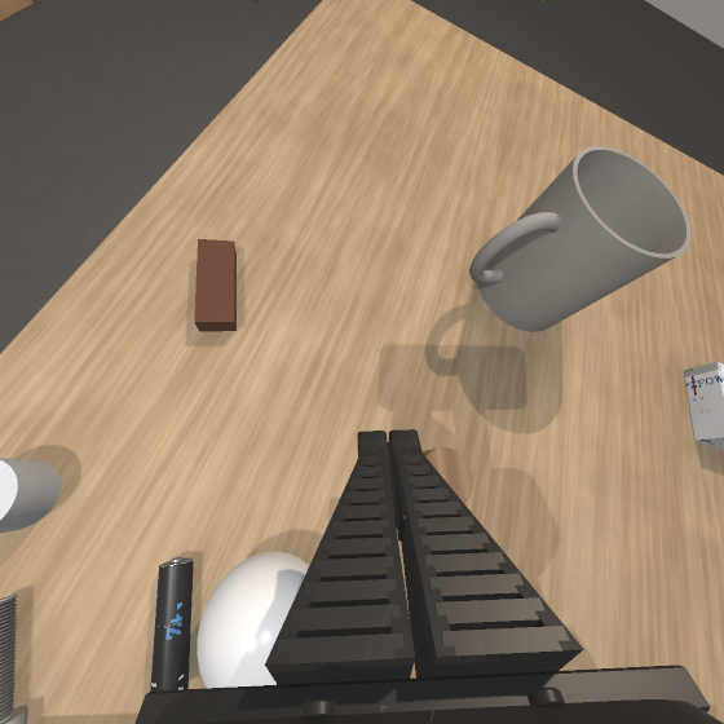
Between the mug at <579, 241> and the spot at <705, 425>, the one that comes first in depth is the mug at <579, 241>.
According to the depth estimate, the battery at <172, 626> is 5 inches from the camera.
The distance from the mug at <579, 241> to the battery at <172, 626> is 11 inches.
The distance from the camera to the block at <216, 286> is 8 inches.
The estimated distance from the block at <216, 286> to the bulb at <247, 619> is 7 inches.
